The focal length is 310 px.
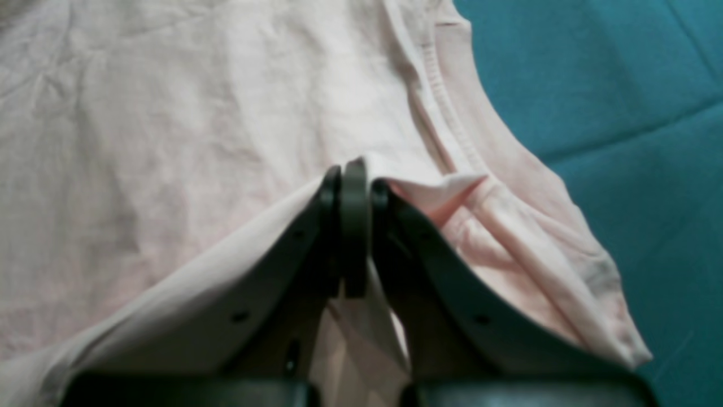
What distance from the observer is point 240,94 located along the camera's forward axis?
0.169 meters

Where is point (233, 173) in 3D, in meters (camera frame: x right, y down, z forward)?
(-0.065, -0.016, 0.159)

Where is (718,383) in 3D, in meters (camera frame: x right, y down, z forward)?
(0.167, 0.084, 0.140)

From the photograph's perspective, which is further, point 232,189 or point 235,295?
point 232,189

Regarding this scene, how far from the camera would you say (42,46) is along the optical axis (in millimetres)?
176

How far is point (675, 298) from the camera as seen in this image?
148 mm

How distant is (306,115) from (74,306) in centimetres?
14.4

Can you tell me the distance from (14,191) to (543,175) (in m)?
0.275

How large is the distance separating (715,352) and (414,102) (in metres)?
0.190

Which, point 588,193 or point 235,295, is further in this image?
point 588,193

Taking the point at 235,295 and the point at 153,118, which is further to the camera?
the point at 153,118

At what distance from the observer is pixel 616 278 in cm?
14.7

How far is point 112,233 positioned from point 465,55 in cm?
21.0

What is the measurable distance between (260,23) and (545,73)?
0.168 meters

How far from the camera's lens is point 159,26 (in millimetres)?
180

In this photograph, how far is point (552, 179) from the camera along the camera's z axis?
0.159m

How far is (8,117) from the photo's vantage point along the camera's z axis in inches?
6.58

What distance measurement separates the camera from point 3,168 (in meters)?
0.161

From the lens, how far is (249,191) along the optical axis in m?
0.157

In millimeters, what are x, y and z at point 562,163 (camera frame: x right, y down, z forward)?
(106, -22, 163)

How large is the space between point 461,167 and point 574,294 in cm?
7.3
